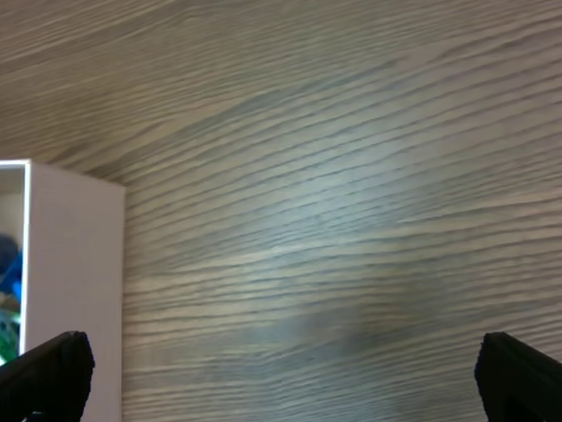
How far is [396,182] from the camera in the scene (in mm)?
300

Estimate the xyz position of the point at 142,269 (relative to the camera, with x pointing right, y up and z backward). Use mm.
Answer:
(-111, -47, -323)

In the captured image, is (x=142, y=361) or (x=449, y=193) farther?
(x=142, y=361)

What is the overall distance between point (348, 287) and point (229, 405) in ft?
0.410

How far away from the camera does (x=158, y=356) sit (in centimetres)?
31.4

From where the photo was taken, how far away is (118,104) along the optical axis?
34.1 centimetres

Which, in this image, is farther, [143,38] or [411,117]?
[143,38]

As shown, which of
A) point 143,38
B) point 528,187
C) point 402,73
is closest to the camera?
point 528,187

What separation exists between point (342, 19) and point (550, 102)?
0.164m

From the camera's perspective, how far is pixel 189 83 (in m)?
0.333

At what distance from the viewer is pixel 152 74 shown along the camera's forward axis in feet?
1.110

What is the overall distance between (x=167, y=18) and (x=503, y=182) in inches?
11.72

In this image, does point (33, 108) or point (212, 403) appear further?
point (33, 108)

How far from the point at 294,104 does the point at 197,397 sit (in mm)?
237

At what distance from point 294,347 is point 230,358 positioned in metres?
0.049

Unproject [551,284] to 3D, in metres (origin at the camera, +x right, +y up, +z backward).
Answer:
(0.186, -0.051, -0.278)

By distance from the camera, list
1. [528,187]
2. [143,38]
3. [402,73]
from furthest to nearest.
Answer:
[143,38], [402,73], [528,187]

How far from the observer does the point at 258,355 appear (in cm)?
30.3

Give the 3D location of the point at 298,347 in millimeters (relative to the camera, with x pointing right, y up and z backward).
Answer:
(13, -100, -299)

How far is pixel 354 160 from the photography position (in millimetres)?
306

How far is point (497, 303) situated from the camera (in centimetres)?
28.2

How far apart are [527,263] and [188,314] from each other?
0.817ft

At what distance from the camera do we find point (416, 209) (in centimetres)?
29.6
